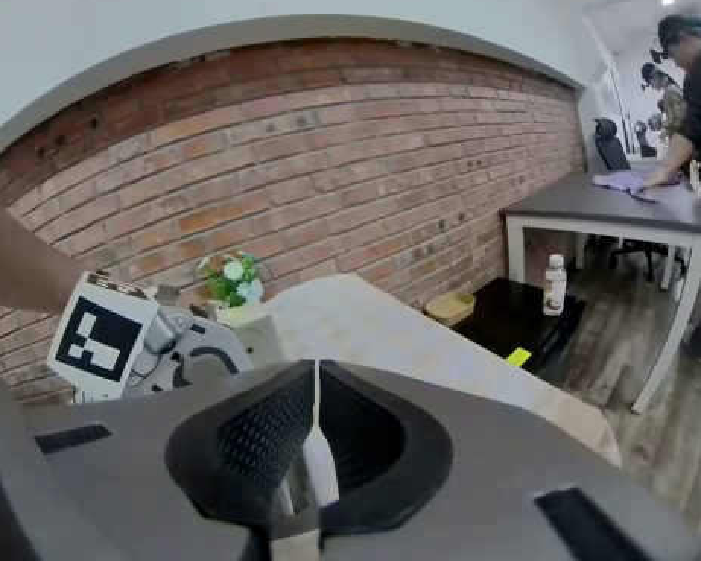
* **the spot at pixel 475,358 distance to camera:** 29.7 centimetres
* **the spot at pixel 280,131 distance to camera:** 49.1 centimetres
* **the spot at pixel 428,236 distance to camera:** 75.8 centimetres
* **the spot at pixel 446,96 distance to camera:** 65.6 centimetres
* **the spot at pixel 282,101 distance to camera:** 46.7 centimetres
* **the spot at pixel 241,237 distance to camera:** 52.8 centimetres
